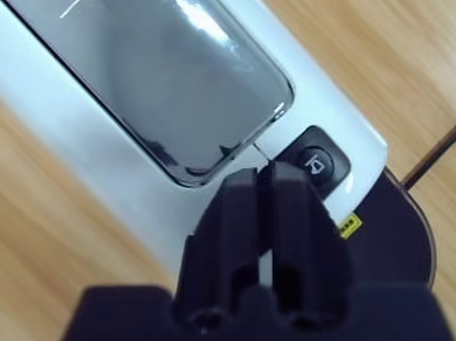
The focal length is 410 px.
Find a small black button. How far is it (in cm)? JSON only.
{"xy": [314, 158], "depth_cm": 13.3}
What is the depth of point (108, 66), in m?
0.128
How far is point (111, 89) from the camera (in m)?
0.129
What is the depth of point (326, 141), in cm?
13.4
